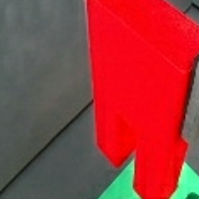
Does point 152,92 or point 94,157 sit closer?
point 152,92

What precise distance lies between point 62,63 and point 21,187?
16.9 centimetres

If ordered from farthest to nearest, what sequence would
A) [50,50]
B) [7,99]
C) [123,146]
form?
[50,50], [7,99], [123,146]

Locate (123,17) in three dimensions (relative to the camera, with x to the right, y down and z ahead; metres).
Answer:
(0.012, -0.029, 0.131)

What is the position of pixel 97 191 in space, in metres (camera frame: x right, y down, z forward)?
(-0.002, 0.109, 0.414)

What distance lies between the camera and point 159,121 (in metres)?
0.137

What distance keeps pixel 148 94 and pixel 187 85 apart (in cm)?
2.4

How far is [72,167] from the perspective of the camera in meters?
0.440

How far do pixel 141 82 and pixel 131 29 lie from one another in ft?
0.069

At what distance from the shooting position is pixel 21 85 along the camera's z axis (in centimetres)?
44.3

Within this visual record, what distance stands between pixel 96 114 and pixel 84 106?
301 mm

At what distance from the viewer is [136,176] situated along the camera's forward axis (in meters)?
0.184

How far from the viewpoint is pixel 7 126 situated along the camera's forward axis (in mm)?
432

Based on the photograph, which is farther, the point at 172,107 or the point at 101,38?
the point at 101,38

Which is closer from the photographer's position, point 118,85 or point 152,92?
point 152,92

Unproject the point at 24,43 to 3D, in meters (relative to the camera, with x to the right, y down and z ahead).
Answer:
(-0.118, -0.066, 0.446)

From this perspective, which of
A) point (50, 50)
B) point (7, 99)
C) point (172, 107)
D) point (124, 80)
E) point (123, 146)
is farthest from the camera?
point (50, 50)

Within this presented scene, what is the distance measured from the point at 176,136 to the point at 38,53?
35.6 cm

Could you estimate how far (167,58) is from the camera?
0.378ft

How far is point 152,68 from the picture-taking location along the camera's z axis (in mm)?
125

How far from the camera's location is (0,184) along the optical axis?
1.392 feet

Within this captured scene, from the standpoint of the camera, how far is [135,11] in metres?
0.133
